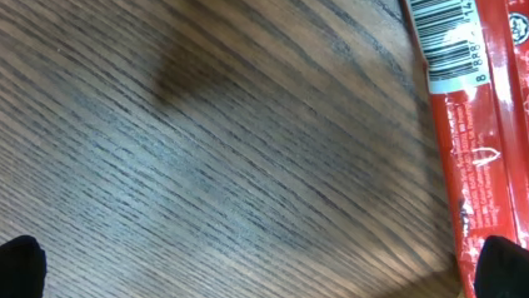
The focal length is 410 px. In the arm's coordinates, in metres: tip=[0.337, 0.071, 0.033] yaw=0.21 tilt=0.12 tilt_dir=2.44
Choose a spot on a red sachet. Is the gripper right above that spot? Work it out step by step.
Red sachet: pixel (484, 117)
Going straight down, the gripper lands at: (261, 175)
Gap right in the image ≈ 0.063 m
Gap up in the image ≈ 0.026 m
Image right, in the arm's axes = (cos(yaw), sin(yaw)) = (cos(0.21), sin(0.21)) = (0.978, 0.208)
Image up, in the arm's axes = (-sin(yaw), cos(yaw)) = (-0.208, 0.978)
Move = gap right × image right + gap up × image up = 0.063 × (0.978, 0.208) + 0.026 × (-0.208, 0.978) = (0.056, 0.039) m
Goal = tip + move = (0.337, 0.071) + (0.056, 0.039) = (0.393, 0.110) m
Length of the move = √(0.056² + 0.039²) = 0.068 m
Lined up (within 0.02 m)? 0.068 ≥ 0.02, so no
